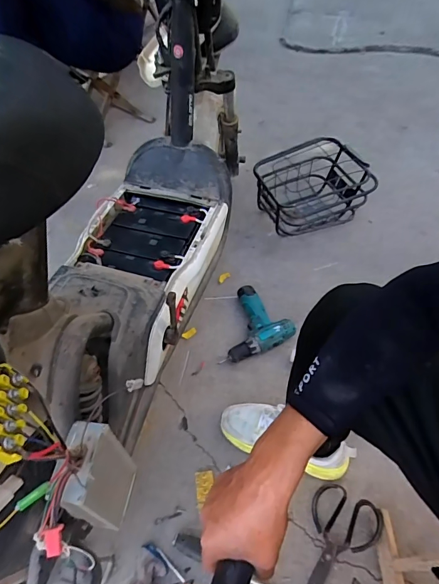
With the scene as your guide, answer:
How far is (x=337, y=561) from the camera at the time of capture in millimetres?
703

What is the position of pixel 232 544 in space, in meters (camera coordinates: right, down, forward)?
(0.012, 0.234, 0.347)

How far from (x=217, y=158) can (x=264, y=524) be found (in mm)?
731

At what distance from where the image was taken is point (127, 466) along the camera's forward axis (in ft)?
1.67

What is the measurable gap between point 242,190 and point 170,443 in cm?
86.9

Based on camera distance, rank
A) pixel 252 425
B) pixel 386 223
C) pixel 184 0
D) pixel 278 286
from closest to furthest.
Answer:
pixel 184 0 < pixel 252 425 < pixel 278 286 < pixel 386 223

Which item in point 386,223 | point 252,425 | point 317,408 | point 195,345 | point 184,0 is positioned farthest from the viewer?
point 386,223

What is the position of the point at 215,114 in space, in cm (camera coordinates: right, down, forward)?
(-1.1, -44.5, 97.4)

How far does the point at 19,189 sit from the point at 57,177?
44 mm

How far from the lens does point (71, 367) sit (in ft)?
1.45

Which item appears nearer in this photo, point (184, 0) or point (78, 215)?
point (184, 0)

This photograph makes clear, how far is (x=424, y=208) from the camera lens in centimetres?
129.7

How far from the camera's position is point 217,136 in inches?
40.00

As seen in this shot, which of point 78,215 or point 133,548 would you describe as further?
point 78,215

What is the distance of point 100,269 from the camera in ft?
2.32

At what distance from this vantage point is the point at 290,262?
3.871ft

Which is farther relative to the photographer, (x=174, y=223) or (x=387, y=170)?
(x=387, y=170)

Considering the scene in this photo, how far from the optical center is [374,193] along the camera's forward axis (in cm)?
120.5

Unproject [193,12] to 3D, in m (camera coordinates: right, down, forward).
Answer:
(-0.048, -0.511, 0.718)

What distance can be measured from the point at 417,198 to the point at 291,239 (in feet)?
1.54

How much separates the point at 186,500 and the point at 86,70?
4.221ft

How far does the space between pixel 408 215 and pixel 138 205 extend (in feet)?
2.95

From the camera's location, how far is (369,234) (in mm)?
1250
